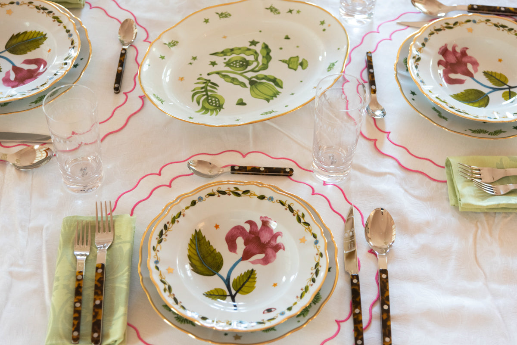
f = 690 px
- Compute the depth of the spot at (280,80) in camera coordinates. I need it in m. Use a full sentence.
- From where the picture was taken, the spot at (280,80) is about 1.047 m away.
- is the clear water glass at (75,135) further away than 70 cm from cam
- Yes
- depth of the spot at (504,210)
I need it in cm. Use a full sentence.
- Seen from the camera, the spot at (504,210) lies at a depth of 89.8 cm.
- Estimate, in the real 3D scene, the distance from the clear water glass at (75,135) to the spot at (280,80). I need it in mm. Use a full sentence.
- The segment joining the clear water glass at (75,135) and the spot at (280,80) has a length of 326 mm.
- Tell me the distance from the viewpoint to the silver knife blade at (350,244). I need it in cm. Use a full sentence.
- The z-distance from the camera to the silver knife blade at (350,244) is 85.8 cm.
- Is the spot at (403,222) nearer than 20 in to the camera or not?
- No
